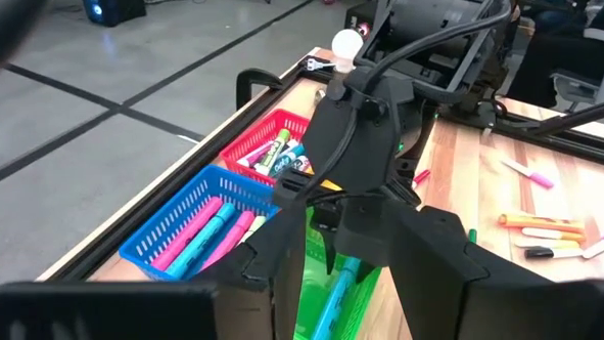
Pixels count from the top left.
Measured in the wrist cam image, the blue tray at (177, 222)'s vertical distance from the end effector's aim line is 5.9 inches down.
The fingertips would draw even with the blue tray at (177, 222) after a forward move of 9.6 inches.
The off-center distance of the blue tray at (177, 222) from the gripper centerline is 7.0 inches left.
